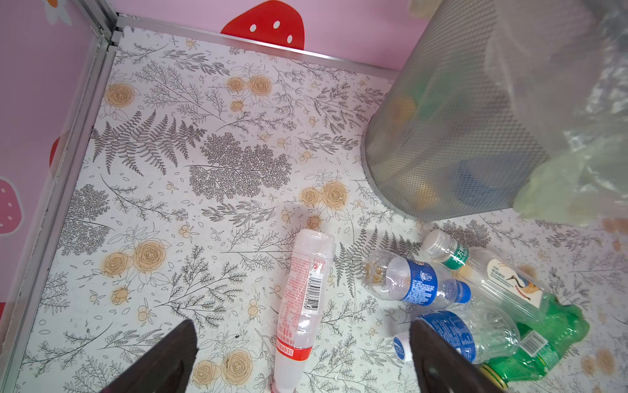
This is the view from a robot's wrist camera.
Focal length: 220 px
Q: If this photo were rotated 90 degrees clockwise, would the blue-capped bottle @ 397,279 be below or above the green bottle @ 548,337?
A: above
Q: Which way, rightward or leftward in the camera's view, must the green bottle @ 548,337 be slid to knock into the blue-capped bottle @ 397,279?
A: leftward
